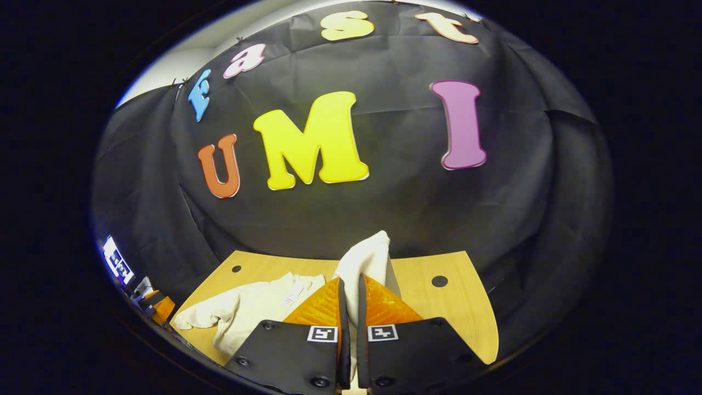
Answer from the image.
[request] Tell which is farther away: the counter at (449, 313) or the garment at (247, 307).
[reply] The garment
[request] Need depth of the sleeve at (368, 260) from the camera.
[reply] 14.7 cm
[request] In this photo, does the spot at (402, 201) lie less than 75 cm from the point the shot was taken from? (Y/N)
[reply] Y
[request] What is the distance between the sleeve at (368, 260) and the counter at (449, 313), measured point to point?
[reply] 43.6 cm
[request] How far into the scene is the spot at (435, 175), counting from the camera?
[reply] 48.6 cm
